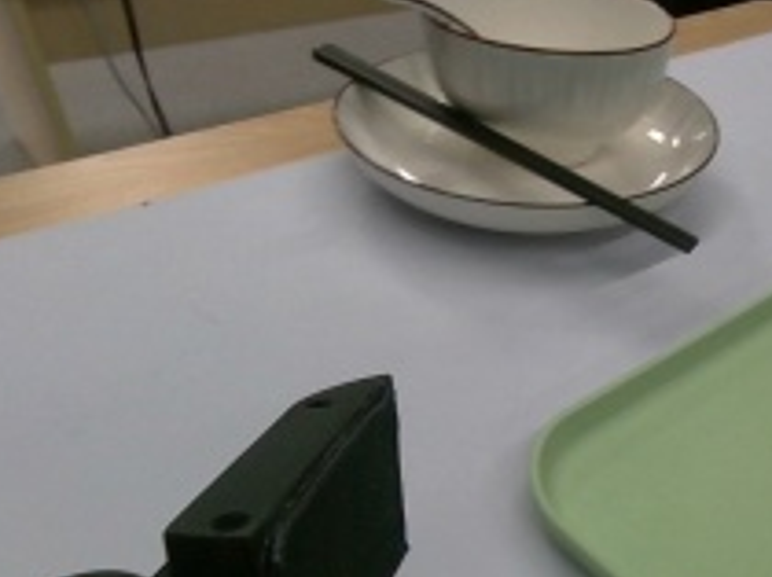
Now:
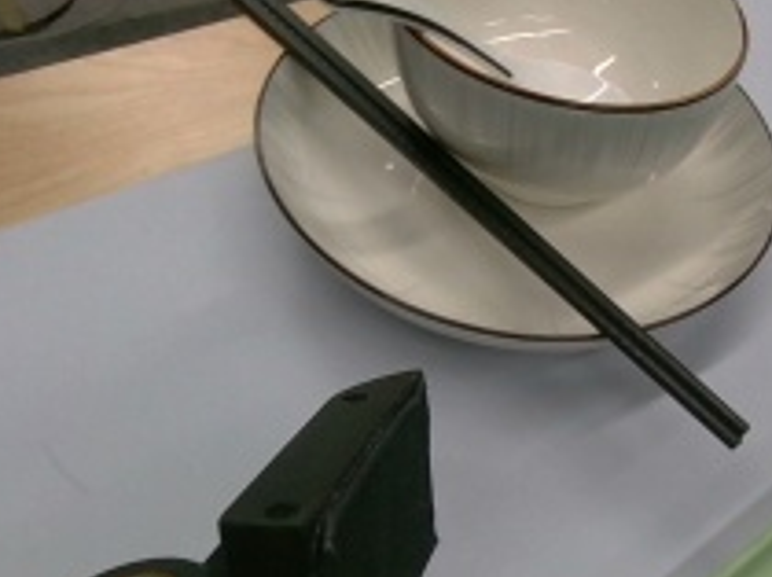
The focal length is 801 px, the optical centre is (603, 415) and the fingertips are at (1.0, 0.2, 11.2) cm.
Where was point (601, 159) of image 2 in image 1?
[576, 96]
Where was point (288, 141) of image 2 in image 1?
[356, 130]
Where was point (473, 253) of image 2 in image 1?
[493, 180]
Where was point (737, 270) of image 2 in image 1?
[690, 168]
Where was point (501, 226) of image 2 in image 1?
[510, 149]
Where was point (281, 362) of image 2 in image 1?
[354, 257]
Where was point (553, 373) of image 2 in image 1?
[556, 259]
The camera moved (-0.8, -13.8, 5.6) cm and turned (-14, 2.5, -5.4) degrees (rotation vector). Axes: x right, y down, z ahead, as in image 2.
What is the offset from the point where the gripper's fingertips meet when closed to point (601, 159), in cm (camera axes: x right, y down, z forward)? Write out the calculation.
Same point in image 1: (576, 96)
Lens distortion: small
With the camera's turn undone = (576, 96) rotated by (14, -2.5, 5.4) degrees = (579, -165)
Shift in y = -165 - 159 = -324 px
Pixels from centre = -165 - 415 = -580 px
Depth = (focal length · move down - pixels from centre · move ahead) / shift = (801 · (-13.8) - (-580) · 5.6) / (-324) = (-11053.8 - (-3248)) / (-324) = -7805.8 / (-324) = 24.1 cm
Right of the camera = (x - centre x) · depth / focal length = (601 - 603) · 24.1 / 801 = -0.1 cm
Down from the camera = (y - centre y) · depth / focal length = (159 - 415) · 24.1 / 801 = -7.7 cm
Offset = (right, down, depth) - fingertips = (-0.1, -7.7, 24.1) - (1.0, 0.2, 11.2) = (-1.1, -7.9, 12.9) cm
Between the fingers? no
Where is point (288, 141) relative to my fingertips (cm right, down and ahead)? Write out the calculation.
Same point in image 1: (356, 130)
Lens distortion: small
With the camera's turn undone = (356, 130) rotated by (14, -2.5, 5.4) degrees = (323, -152)
Shift in y = -152 - 141 = -293 px
Pixels from centre = -152 - 415 = -567 px
Depth = (focal length · move down - pixels from centre · move ahead) / shift = (801 · (-13.8) - (-567) · 5.6) / (-293) = (-11053.8 - (-3175.2)) / (-293) = -7878.6 / (-293) = 26.9 cm
Right of the camera = (x - centre x) · depth / focal length = (288 - 603) · 26.9 / 801 = -10.6 cm
Down from the camera = (y - centre y) · depth / focal length = (141 - 415) · 26.9 / 801 = -9.2 cm
Offset = (right, down, depth) - fingertips = (-10.6, -9.2, 26.9) - (1.0, 0.2, 11.2) = (-11.6, -9.4, 15.7) cm
Between the fingers? no
